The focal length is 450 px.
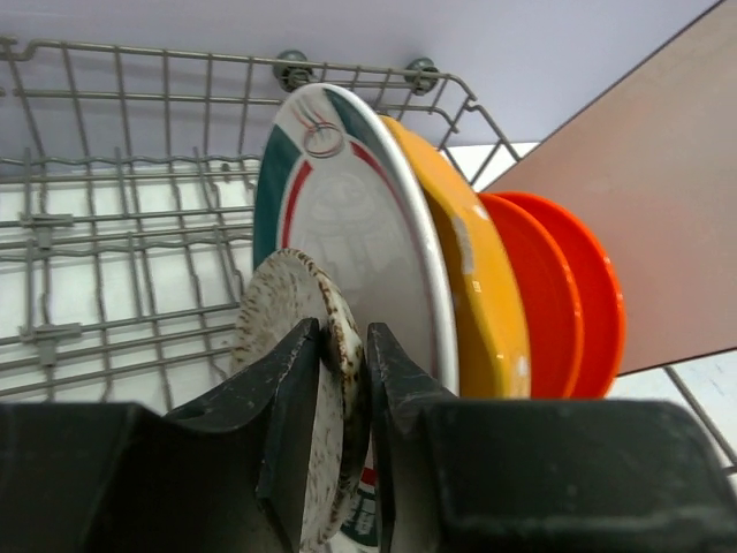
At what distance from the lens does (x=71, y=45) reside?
0.905 feet

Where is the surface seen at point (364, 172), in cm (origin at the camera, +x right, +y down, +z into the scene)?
(0.2, -4.4, 18.1)

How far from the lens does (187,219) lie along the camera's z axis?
34.0 centimetres

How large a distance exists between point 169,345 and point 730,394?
481mm

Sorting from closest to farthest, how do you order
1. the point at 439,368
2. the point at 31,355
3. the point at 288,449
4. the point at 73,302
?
the point at 288,449 < the point at 439,368 < the point at 31,355 < the point at 73,302

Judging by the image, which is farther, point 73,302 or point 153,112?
point 153,112

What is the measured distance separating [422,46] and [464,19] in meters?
0.042

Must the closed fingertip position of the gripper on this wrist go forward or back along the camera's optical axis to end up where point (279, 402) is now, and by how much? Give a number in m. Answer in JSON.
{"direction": "back", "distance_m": 0.068}

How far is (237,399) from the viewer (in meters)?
0.081

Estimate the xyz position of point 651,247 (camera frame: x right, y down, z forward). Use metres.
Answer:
(0.160, -0.018, 0.245)

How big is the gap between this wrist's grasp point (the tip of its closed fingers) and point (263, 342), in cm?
6.2

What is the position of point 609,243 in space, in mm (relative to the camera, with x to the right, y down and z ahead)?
(147, -22, 264)

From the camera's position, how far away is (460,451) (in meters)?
0.032

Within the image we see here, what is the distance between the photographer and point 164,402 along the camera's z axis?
0.263 m

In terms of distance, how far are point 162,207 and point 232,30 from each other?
13.7 cm

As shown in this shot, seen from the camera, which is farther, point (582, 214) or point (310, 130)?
point (582, 214)

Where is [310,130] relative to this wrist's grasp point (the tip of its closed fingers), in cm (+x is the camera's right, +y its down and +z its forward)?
(-1.7, -8.5, 5.7)

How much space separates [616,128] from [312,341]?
231 millimetres

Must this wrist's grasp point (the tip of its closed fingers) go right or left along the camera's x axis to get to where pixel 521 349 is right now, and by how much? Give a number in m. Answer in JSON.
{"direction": "right", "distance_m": 0.055}

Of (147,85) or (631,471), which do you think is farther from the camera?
(147,85)

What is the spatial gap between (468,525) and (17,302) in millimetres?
322

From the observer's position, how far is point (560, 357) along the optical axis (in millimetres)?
214

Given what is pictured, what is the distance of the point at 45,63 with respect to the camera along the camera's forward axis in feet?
0.925

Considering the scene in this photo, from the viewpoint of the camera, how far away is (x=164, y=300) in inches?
11.73

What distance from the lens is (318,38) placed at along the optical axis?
349 millimetres

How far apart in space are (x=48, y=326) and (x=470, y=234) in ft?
0.830

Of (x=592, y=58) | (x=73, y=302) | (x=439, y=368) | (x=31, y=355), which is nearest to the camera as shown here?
(x=439, y=368)
